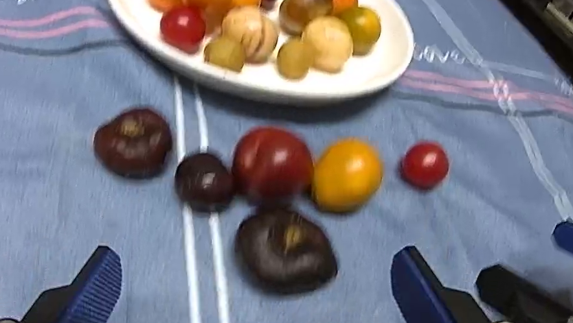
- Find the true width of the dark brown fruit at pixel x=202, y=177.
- About 2.9 centimetres.
